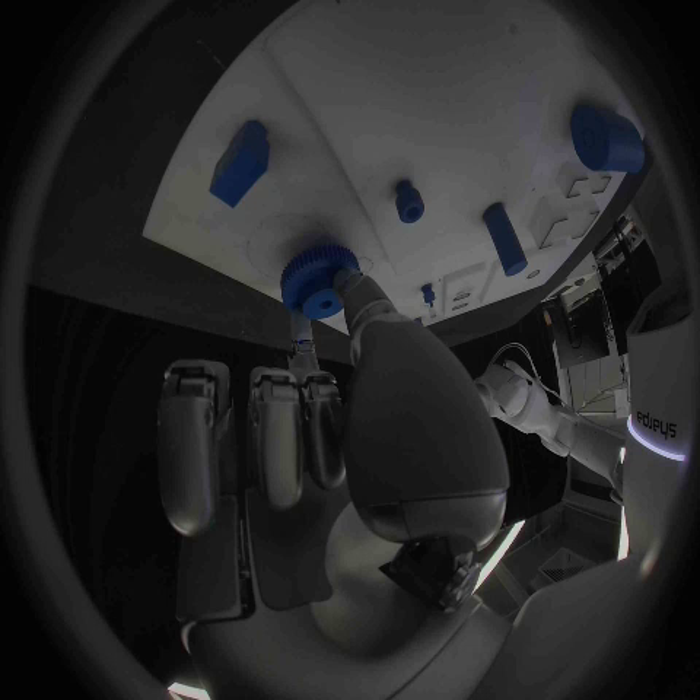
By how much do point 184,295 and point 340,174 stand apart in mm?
165

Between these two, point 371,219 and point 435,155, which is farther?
point 371,219

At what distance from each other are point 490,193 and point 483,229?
1.29 inches

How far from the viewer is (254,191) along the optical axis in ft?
0.283

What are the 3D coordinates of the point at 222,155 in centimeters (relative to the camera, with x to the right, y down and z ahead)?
(-5.9, -7.5, 6.5)

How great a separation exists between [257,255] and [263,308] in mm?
80

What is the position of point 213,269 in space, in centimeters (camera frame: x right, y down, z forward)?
(-10.7, -5.2, 13.3)

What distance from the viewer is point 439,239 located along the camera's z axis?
12.7 centimetres

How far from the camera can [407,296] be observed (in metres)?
0.236

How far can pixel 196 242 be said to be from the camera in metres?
0.101

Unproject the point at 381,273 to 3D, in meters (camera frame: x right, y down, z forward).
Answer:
(0.035, -0.058, 0.181)

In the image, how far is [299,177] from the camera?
86mm

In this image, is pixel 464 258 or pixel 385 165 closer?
pixel 385 165

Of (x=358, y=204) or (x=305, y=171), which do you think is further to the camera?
(x=358, y=204)

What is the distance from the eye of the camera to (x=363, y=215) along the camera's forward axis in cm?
11.7

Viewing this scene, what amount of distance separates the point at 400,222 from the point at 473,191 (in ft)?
0.159

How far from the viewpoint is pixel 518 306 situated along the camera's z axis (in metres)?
0.371

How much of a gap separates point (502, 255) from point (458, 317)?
29.6cm

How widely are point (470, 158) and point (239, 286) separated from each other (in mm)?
187

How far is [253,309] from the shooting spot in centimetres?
20.1

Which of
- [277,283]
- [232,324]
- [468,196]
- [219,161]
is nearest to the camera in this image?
[219,161]

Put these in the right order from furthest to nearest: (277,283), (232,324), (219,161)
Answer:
(232,324) → (277,283) → (219,161)

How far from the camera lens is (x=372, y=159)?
72 millimetres
